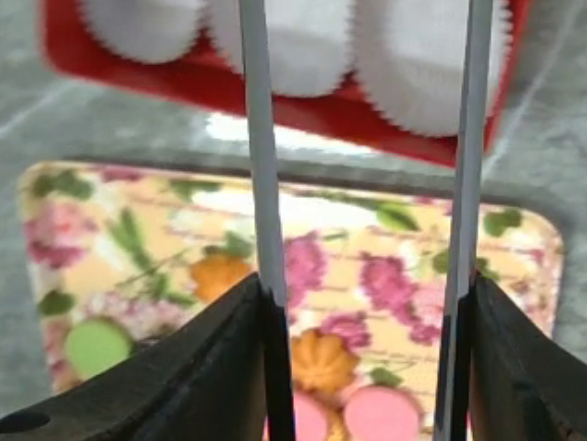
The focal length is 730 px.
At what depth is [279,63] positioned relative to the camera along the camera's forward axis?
354 mm

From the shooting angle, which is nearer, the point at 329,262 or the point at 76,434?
the point at 76,434

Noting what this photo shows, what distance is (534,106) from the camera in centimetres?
33.8

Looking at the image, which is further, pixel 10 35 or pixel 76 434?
pixel 10 35

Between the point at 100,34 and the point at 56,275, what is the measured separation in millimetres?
161

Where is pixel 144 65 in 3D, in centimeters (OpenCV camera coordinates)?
(-6.9, -7.4, 35.5)

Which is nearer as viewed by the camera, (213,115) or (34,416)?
(34,416)

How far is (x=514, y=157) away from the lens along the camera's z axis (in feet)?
1.152

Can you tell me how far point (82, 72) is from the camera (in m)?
0.331

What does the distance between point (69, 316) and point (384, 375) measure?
19.6 cm

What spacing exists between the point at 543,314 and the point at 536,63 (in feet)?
0.438

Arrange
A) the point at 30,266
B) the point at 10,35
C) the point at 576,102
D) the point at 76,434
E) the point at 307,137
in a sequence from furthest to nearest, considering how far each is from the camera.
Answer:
the point at 30,266
the point at 10,35
the point at 307,137
the point at 576,102
the point at 76,434

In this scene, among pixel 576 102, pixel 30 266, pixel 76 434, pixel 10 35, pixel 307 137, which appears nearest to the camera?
pixel 76 434

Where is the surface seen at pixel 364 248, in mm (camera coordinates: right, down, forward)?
(39, 15, 391)

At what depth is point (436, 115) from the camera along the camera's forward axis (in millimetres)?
336

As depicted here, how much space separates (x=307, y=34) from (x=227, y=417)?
26.5 cm

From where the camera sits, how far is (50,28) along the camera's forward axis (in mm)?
328

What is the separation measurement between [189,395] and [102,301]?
377 mm

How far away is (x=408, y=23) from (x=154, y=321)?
0.778 ft

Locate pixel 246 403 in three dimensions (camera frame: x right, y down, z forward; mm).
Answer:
(-7, 30, 124)

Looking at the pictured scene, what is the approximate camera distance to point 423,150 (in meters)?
0.310

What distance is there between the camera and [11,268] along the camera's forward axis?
1.539 ft

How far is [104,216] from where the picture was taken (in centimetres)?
42.9
